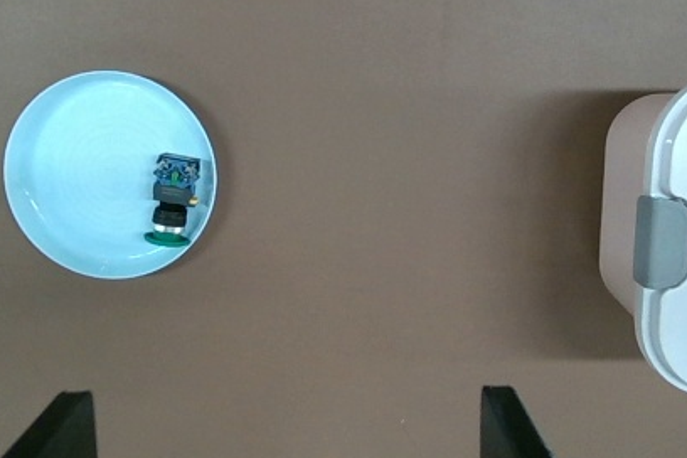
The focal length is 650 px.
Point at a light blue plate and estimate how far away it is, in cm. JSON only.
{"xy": [86, 142], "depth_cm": 57.6}
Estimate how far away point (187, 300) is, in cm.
59.9
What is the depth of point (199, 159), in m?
0.575
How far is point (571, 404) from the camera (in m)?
0.621
